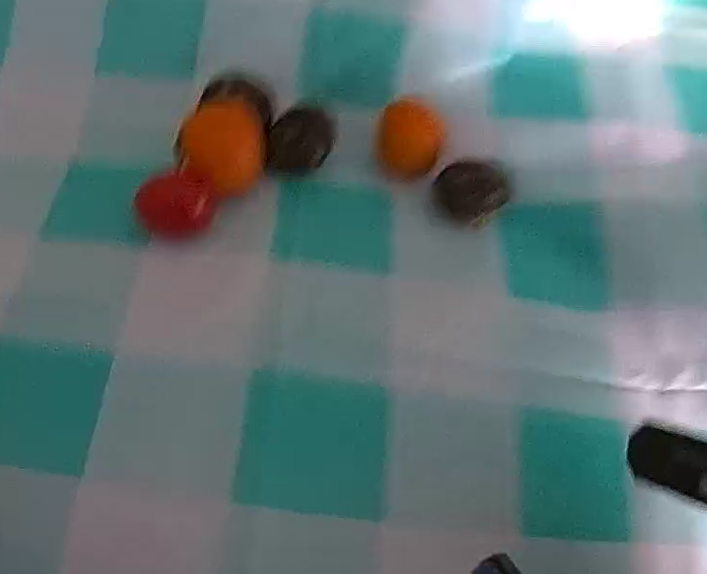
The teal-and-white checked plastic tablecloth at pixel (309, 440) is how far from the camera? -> Around 8.6 inches.
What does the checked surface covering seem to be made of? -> It seems to be made of thin, shiny plastic.
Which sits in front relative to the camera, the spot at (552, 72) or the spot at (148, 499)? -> The spot at (148, 499).
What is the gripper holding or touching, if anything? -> Nothing that can be seen
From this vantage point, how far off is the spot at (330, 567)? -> Around 7.5 inches.
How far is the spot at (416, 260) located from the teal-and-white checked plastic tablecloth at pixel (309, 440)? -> Around 4.1 inches.
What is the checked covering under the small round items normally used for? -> Covering and protecting a table
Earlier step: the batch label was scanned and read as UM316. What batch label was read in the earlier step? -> UM316
